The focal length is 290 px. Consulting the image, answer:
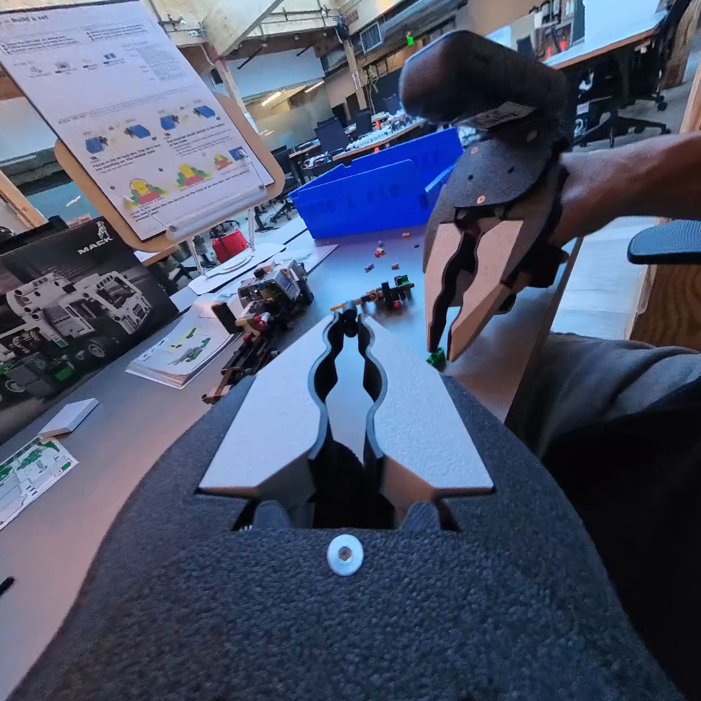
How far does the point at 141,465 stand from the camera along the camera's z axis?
0.885ft

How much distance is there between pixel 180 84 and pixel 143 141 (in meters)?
0.15

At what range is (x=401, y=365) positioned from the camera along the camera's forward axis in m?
0.10

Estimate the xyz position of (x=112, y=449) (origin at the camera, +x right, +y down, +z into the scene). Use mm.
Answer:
(-244, 102, 303)

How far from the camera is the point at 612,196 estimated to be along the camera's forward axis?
0.646 feet

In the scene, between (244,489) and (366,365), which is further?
(366,365)

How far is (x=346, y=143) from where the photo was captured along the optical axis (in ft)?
11.77

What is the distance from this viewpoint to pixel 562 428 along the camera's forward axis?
307mm

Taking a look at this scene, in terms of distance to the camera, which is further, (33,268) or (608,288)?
(608,288)

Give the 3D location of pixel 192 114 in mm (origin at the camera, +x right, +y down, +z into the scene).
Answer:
(-308, -460, 574)

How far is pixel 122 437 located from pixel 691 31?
5.57 meters

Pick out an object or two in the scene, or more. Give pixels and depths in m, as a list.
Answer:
- open booklet (182, 352): 0.424 m
- stand (133, 114): 0.535 m
- blue bin (364, 197): 0.521 m
- grey table (152, 436): 0.299 m

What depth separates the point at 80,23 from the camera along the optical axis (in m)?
0.54

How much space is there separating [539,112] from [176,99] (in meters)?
0.69

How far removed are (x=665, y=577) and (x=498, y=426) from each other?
16.5 cm

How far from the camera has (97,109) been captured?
51.5cm

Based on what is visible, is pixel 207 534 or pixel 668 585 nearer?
pixel 207 534

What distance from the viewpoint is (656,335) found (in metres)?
0.74
